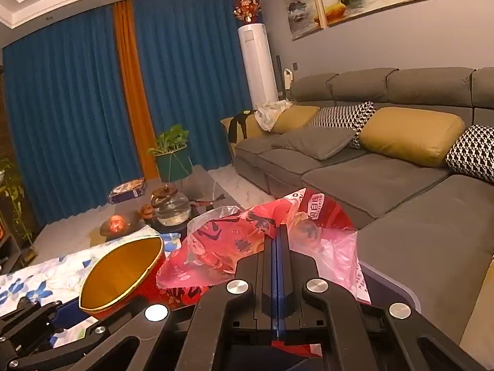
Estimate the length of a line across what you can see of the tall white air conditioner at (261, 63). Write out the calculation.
Real size ≈ 34.2 cm
Opposite edges: (245, 67), (272, 62)
Size in pixels = √((272 - 245)² + (67 - 62)²) = 27 px
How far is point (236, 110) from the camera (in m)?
3.327
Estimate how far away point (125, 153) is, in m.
2.798
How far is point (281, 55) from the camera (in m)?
3.195
